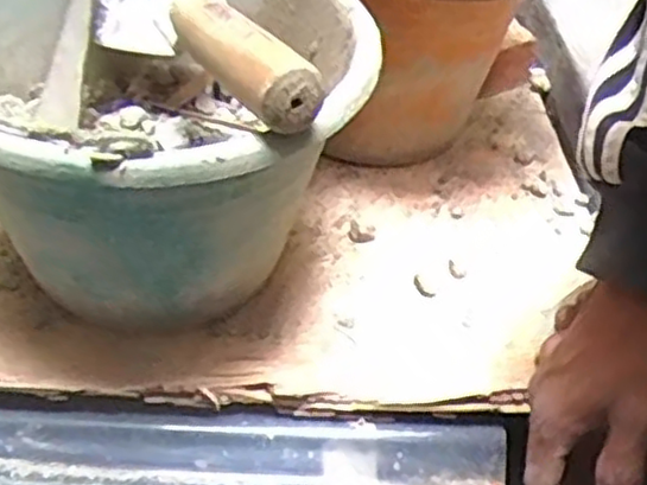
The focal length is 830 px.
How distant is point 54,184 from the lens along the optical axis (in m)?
0.39

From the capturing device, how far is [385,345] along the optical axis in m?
0.53

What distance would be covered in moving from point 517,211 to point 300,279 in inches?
7.46

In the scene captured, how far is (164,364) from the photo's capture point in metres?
0.51

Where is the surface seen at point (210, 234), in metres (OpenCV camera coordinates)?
(-0.061, -0.004, 0.454)

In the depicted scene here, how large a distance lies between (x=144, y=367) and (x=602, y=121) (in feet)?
0.98

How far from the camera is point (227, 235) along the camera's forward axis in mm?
465

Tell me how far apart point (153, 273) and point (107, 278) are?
1.10 inches

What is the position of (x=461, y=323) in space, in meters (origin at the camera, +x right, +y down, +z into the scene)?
(0.091, 0.054, 0.545)

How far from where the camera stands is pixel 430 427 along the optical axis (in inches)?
19.62

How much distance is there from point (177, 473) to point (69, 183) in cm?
18.9

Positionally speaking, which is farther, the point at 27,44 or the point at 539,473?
the point at 27,44

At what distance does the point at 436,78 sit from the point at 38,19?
0.30m

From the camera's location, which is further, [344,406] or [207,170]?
[344,406]

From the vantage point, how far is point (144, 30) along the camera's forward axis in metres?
0.51

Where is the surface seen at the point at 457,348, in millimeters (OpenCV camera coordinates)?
(86, 68, 526)

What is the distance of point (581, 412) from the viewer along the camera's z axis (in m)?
0.40

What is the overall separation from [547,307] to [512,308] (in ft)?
0.08

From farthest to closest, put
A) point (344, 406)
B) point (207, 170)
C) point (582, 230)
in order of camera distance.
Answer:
point (582, 230)
point (344, 406)
point (207, 170)

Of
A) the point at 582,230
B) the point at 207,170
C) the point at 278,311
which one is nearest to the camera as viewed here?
the point at 207,170

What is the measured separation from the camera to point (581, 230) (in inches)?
24.98

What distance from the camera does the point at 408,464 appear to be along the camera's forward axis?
19.36 inches

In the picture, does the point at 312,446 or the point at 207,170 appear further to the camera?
the point at 312,446
